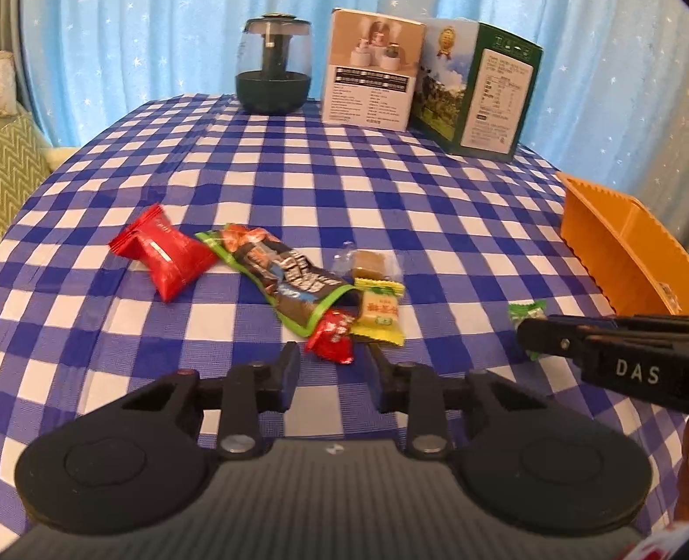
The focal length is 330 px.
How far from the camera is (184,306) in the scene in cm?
18.4

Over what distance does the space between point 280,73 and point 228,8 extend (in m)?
0.375

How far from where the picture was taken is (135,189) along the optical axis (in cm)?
26.1

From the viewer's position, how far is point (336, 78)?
41.2 cm

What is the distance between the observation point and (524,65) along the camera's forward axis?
338mm

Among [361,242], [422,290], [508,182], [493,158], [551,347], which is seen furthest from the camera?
[493,158]

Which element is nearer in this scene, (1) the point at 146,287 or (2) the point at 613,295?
(1) the point at 146,287

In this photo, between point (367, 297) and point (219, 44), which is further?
point (219, 44)

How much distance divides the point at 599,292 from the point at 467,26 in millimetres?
368

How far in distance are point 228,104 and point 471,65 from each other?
1.341 feet

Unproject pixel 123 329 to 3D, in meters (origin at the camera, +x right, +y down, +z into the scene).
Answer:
(-0.132, 0.031, 0.162)

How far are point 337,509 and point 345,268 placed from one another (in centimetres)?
18.3

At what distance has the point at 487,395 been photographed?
0.078 metres

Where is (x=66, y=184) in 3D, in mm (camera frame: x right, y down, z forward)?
(-311, -105, 255)

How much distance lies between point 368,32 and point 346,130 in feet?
0.509

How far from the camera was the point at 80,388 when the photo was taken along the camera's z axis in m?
0.128

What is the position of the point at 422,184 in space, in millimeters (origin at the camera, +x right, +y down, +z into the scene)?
(85, -104, 339)

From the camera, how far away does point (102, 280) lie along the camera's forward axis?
183 millimetres

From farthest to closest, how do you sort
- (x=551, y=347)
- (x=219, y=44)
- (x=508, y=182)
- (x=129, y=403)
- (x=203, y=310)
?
(x=219, y=44) → (x=508, y=182) → (x=203, y=310) → (x=551, y=347) → (x=129, y=403)

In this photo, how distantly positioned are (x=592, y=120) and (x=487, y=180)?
0.615m

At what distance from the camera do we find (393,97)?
1.434 ft

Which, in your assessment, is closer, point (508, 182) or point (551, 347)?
point (551, 347)

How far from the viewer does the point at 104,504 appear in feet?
0.113
